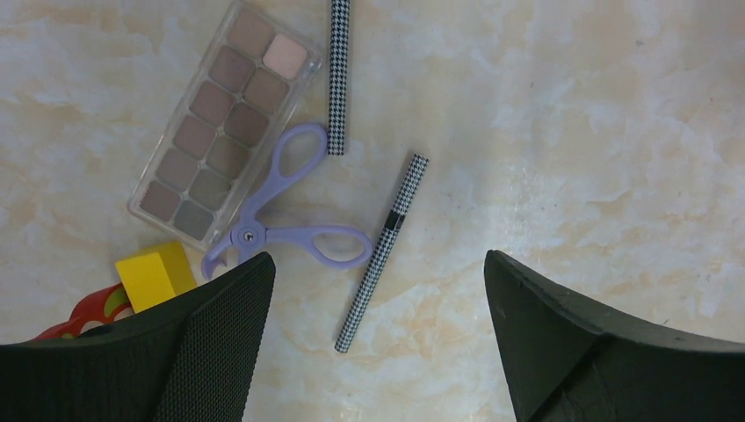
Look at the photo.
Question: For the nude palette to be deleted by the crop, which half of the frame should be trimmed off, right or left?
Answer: left

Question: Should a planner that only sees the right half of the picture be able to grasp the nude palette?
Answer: no

